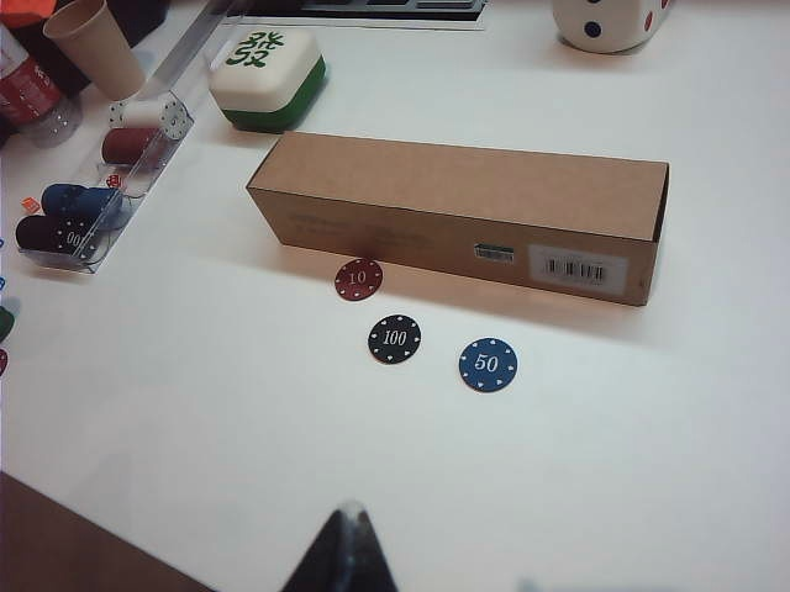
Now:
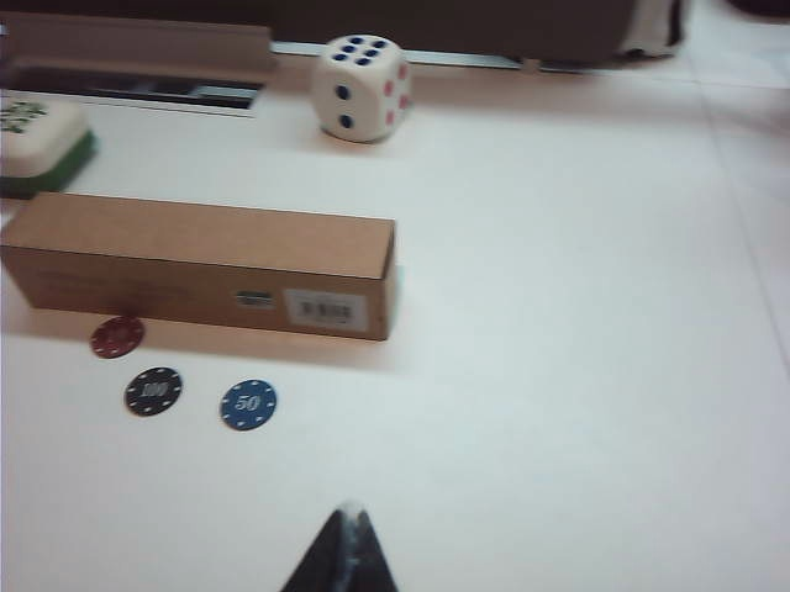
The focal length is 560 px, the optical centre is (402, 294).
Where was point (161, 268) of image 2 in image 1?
[403, 216]
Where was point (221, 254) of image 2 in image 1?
[465, 204]
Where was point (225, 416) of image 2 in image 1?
[464, 374]
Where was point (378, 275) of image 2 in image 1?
[650, 236]
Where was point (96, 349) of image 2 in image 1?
[340, 291]
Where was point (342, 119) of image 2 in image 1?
[589, 26]
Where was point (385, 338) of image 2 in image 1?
[643, 304]
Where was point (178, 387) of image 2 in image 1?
[417, 338]
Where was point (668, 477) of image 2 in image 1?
out of view
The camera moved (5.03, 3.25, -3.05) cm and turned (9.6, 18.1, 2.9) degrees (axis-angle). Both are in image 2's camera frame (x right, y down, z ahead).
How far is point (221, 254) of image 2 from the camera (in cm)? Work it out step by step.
Match in image 1: (465, 204)
Lens distortion: small
Corrected for the turn = (465, 204) rotated by (-9.6, -18.1, -2.9) degrees = (284, 300)
Shift in x = 284 − 221 = 63 px
Pixels from centre = 284 − 402 = -118 px
Depth = (focal length × move right − pixels from centre × move ahead) ÷ shift = (560 × 5.03 − (-118) × (-3.05)) ÷ 63 = (2816.8 − 359.9) ÷ 63 = 2456.9 ÷ 63 = 39.0 cm
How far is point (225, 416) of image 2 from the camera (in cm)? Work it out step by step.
Match in image 1: (464, 374)
Lens distortion: small
Corrected for the turn = (464, 374) rotated by (-9.6, -18.1, -2.9) degrees = (291, 477)
Shift in x = 291 − 225 = 66 px
Pixels from centre = 291 − 402 = -111 px
Depth = (focal length × move right − pixels from centre × move ahead) ÷ shift = (560 × 5.03 − (-111) × (-3.05)) ÷ 66 = (2816.8 − 338.55) ÷ 66 = 2478.25 ÷ 66 = 37.5 cm
